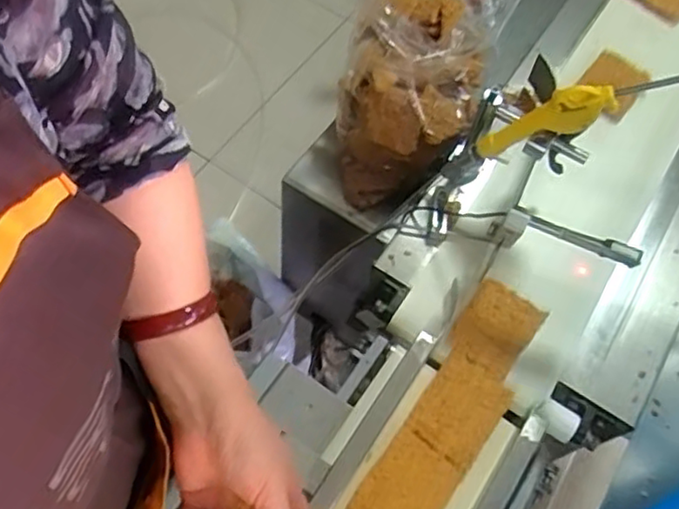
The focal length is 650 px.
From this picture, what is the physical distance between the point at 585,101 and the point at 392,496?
0.388m

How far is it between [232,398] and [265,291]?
0.612 m

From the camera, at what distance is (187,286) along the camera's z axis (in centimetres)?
43.7

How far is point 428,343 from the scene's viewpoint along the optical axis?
24.72 inches

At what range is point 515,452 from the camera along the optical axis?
602mm

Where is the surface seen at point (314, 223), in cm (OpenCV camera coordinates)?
(-3.5, -4.4, 90.6)

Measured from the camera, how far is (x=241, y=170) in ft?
4.980

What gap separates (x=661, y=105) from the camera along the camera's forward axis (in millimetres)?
793

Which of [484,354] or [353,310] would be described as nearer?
[484,354]

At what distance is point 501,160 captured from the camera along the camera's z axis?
29.12 inches

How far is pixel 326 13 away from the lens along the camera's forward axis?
1514 mm

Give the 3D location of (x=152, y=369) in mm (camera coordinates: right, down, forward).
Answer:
(-127, 78, 442)

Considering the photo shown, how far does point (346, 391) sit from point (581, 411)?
0.223 m

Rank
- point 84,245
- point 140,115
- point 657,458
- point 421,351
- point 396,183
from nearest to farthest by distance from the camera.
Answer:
point 84,245, point 140,115, point 421,351, point 657,458, point 396,183

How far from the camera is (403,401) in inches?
24.07

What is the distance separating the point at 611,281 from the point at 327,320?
1.719 feet

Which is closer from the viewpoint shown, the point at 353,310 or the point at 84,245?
the point at 84,245

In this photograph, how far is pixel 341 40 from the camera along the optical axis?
59.19 inches

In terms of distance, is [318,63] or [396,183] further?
[318,63]

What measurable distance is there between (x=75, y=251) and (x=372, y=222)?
59.1 cm

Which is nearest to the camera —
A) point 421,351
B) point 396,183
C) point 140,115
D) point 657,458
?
point 140,115

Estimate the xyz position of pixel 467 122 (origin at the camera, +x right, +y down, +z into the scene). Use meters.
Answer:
(0.148, -0.153, 0.754)

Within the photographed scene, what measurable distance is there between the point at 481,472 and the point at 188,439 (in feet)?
0.899
